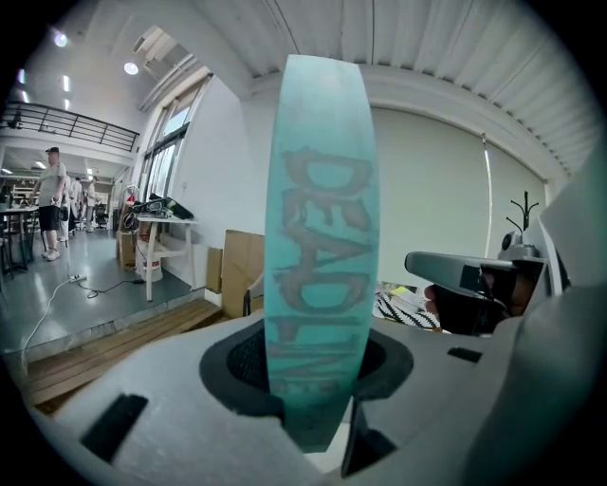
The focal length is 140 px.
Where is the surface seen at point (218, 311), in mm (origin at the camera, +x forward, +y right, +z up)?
(1279, -872, -730)

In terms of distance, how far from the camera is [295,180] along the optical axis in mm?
60

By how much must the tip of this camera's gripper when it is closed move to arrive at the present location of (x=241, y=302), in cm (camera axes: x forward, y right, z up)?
(121.4, -62.7, -56.1)

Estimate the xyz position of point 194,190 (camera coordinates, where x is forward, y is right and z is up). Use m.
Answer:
(1.577, -1.426, 0.685)

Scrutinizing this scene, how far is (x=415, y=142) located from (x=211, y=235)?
2418mm

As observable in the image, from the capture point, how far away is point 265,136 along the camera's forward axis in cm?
125.7

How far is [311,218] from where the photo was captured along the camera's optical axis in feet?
0.198

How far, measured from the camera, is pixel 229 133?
4.552ft

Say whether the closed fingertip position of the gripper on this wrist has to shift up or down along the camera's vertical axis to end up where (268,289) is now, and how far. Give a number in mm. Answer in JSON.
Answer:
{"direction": "up", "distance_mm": 32}

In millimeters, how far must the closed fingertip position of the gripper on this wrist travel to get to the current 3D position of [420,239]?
1460

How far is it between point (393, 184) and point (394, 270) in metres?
0.794

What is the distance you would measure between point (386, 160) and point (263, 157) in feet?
3.924

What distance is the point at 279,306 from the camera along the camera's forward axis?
0.201 ft

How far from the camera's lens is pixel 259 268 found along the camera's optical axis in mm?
1296

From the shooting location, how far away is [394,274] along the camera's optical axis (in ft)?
3.896

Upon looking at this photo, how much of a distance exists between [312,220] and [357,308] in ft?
0.147

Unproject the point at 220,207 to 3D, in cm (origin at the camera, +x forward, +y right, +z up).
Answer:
(144.7, -91.3, 38.5)

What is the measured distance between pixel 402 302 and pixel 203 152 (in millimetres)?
2655

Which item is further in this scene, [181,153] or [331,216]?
[181,153]

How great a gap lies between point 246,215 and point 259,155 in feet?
2.081

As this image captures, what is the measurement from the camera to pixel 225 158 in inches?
55.46

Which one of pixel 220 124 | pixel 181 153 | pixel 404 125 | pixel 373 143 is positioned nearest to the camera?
pixel 373 143

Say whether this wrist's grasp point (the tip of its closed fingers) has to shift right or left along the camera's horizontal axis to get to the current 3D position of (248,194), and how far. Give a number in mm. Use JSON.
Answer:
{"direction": "left", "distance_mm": 550}

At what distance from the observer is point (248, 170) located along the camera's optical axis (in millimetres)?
1322

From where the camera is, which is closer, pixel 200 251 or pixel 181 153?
pixel 200 251

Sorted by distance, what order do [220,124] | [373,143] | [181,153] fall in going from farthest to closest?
1. [181,153]
2. [220,124]
3. [373,143]
